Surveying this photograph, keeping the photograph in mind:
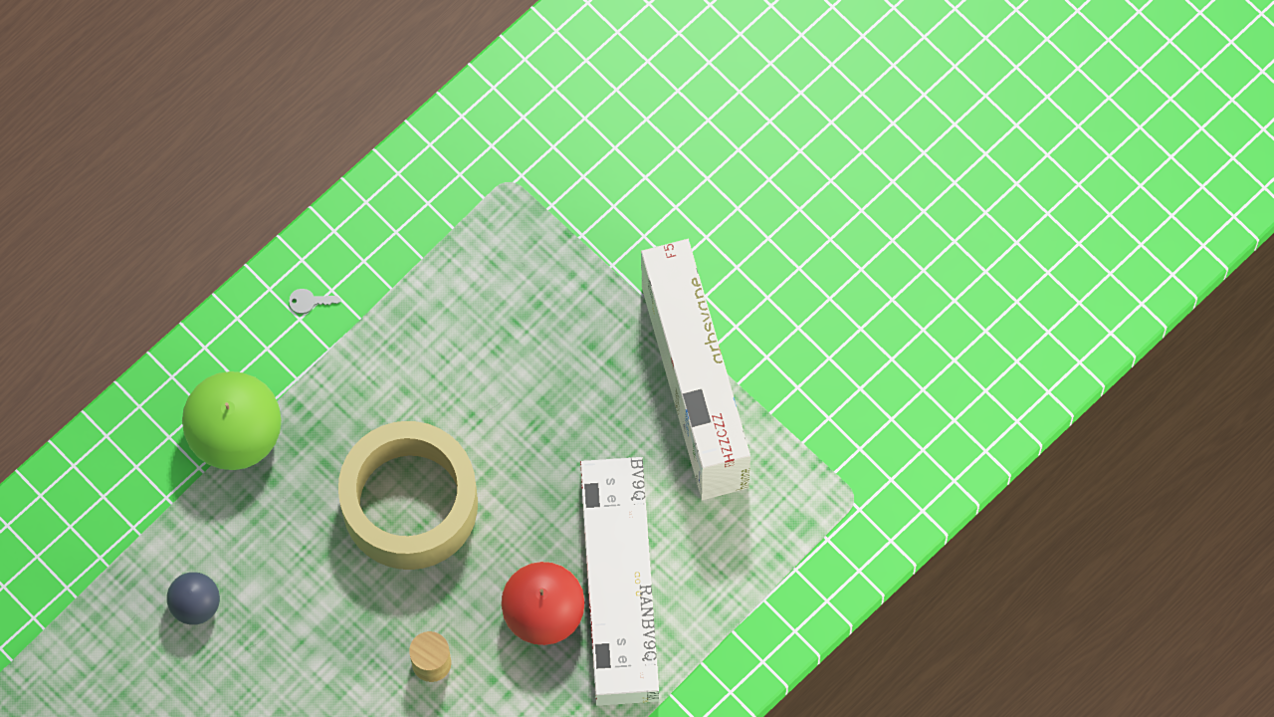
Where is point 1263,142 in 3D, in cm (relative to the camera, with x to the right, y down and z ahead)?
(48.5, -16.7, 391.6)

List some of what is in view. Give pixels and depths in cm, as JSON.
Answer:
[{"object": "ball", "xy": [193, 597], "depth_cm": 377.4}, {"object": "box", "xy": [619, 581], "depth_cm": 378.0}]

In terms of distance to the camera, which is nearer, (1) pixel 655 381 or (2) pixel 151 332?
(1) pixel 655 381

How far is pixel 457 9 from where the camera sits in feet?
15.381

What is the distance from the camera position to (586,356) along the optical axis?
386.8 centimetres

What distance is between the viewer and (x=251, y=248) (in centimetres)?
462.2

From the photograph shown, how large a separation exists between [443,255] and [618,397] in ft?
0.580

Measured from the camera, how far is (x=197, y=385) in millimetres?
3811

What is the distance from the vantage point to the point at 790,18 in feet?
12.954

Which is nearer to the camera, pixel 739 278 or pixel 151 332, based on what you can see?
pixel 739 278

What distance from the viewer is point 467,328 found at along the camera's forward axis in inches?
152.56

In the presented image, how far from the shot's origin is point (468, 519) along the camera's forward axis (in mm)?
3789

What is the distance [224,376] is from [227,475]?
0.276ft

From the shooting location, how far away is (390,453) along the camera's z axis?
3.830 meters

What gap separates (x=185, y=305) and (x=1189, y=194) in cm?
109.5

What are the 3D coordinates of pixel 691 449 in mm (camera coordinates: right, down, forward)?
(41, 68, 3808)

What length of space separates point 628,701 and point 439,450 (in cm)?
23.6
